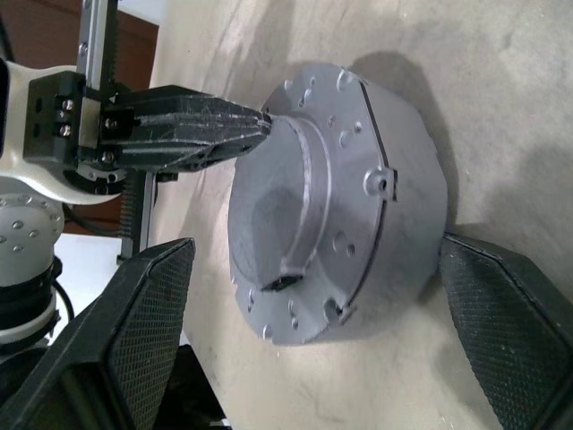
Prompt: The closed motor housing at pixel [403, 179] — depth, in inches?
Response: 3.3 inches

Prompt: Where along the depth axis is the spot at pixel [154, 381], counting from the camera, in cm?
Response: 7.1 centimetres

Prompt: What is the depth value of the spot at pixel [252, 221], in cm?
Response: 12.6 centimetres

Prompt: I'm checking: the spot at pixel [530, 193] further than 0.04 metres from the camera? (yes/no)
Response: Yes

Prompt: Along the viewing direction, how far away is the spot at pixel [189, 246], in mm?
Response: 95 millimetres

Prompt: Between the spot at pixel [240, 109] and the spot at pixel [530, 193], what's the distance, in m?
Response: 0.088 metres

